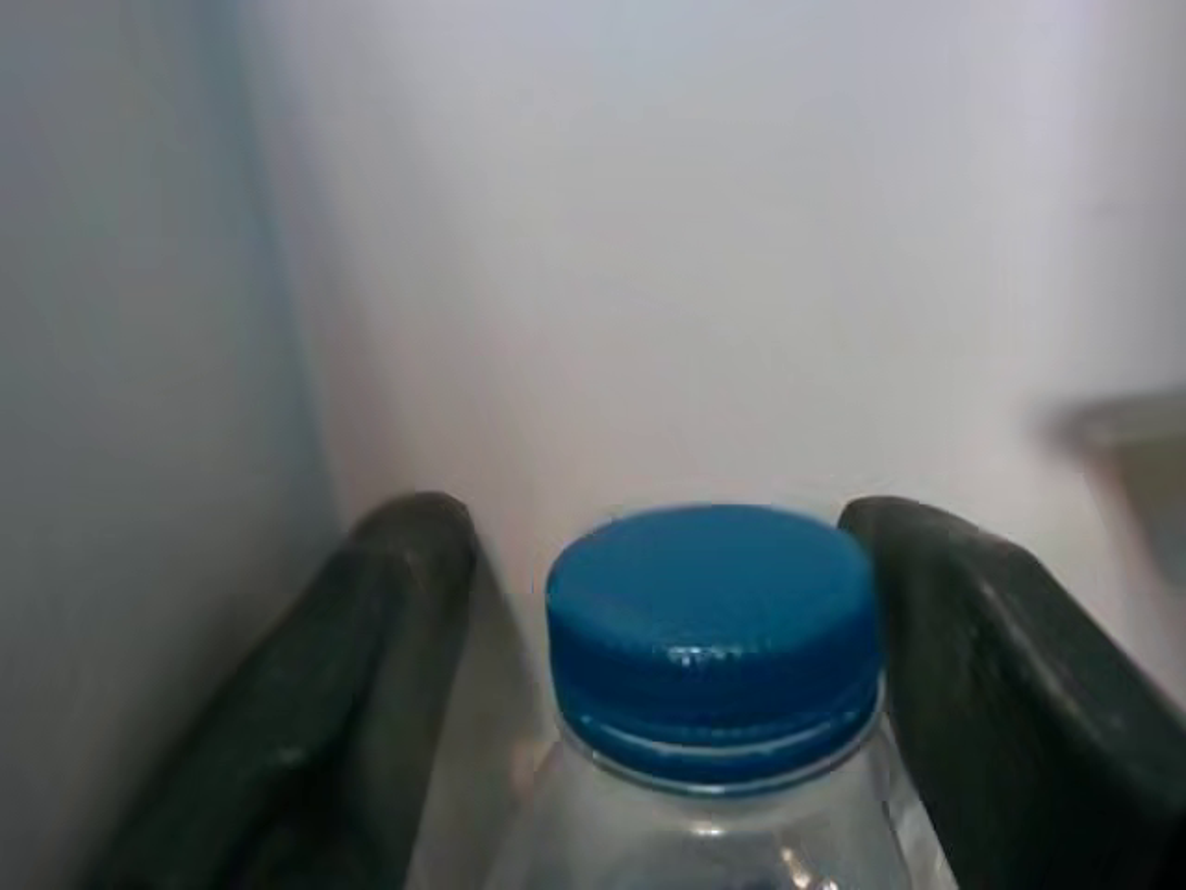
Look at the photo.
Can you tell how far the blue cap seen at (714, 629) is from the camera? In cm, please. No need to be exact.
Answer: 6 cm
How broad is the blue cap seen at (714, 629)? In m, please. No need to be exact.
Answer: 0.03 m
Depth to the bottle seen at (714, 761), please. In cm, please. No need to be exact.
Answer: 6 cm
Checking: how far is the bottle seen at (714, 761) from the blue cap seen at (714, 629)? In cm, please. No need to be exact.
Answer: 1 cm
